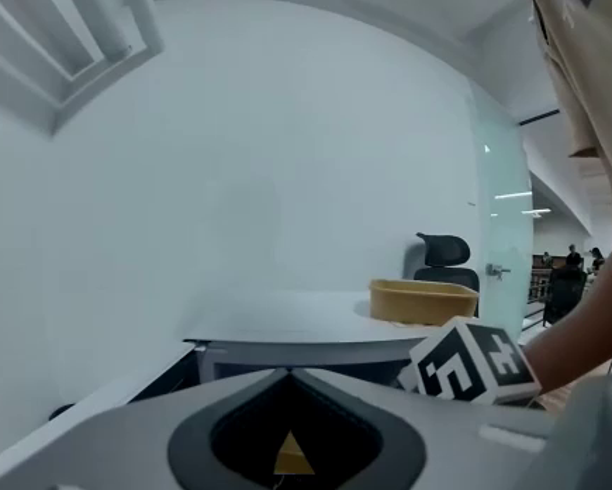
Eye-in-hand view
Input: What's the camera's distance to the surface at x=297, y=300 (cm)?
Output: About 39.6 cm from the camera.
Input: what depth is the surface at x=193, y=358 at
Use cm.
Output: Depth: 18.1 cm.
Input: How far is the surface at x=232, y=96 beyond the surface at x=424, y=344 as seen from the camera (cm)?
Output: Approximately 65.7 cm.
Input: For this image, determine the depth of the surface at x=190, y=179. Use cm.
Output: Depth: 76.6 cm.
